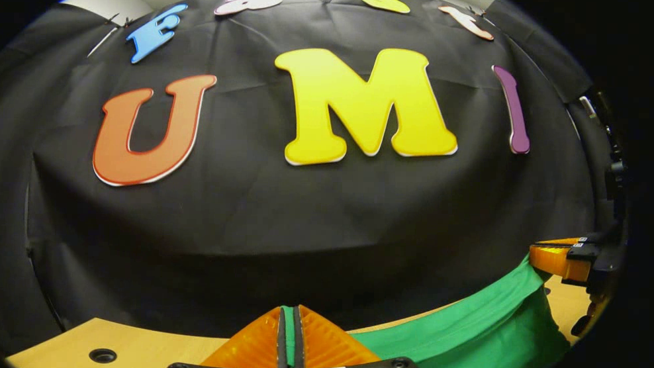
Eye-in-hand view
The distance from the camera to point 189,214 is 10 inches.
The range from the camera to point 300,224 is 11 inches.
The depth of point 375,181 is 12 inches.
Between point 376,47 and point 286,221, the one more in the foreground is point 286,221.
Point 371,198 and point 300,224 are 4 inches apart.
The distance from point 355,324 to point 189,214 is 13 inches.
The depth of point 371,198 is 11 inches.
